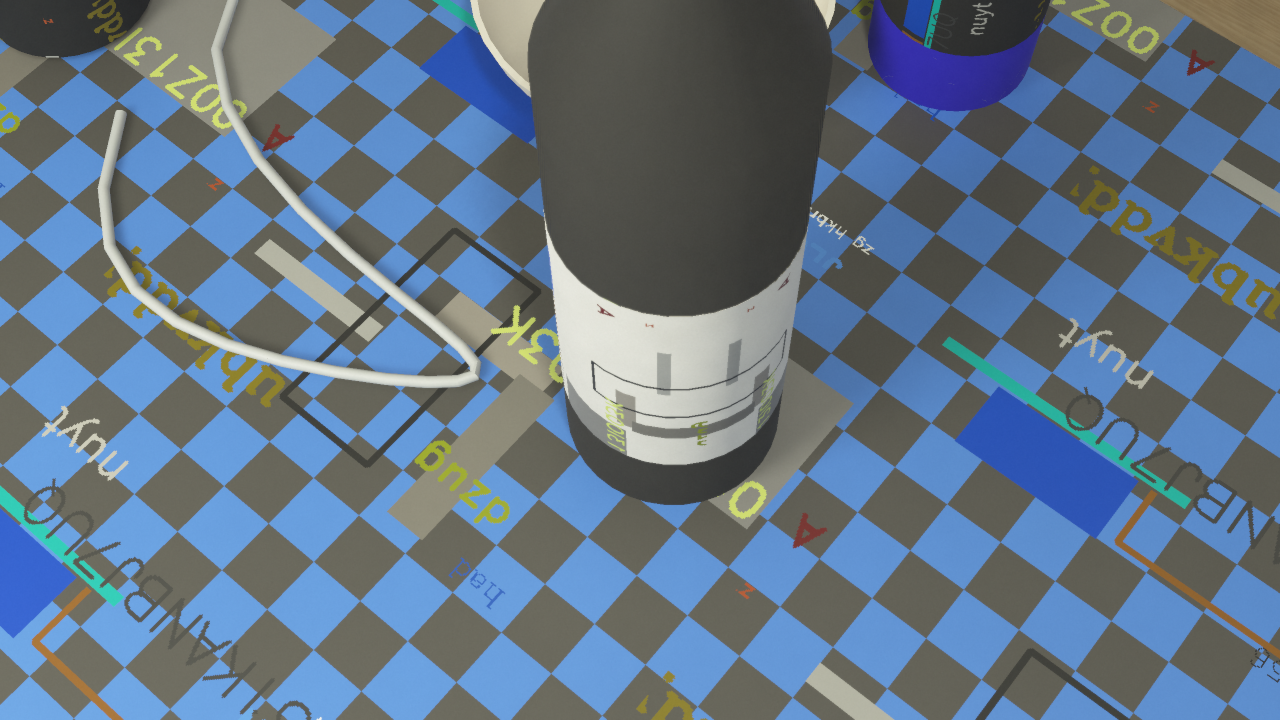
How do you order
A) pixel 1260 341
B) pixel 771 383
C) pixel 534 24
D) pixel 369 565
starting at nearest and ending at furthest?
pixel 534 24
pixel 771 383
pixel 369 565
pixel 1260 341

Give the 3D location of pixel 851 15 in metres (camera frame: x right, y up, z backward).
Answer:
(0.100, 0.163, -0.769)

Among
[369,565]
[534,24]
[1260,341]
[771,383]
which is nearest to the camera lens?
[534,24]

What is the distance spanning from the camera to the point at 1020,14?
68.8 centimetres

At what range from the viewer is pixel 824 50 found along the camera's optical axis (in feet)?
1.512

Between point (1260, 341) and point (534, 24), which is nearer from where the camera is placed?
point (534, 24)

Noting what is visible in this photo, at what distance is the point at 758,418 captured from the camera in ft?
2.008

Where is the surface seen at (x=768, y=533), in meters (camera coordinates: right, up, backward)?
(0.051, -0.069, -0.647)

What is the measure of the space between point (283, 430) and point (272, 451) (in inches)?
0.40

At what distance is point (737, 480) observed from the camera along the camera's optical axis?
25.65 inches

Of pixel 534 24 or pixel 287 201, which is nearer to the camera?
pixel 534 24

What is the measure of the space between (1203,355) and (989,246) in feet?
0.329

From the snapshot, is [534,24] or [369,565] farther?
[369,565]

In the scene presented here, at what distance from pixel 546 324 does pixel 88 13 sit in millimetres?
257

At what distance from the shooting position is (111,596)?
2.092 ft

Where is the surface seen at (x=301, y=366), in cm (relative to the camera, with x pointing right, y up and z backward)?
(-14.2, -0.3, -67.9)

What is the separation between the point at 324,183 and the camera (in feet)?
2.385

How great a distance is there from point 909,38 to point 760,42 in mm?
298

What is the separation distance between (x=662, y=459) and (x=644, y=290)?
12.5 cm

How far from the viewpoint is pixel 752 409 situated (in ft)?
1.966

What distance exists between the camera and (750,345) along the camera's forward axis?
1.801ft

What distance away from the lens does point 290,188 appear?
2.365 ft

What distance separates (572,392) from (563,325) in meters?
0.050
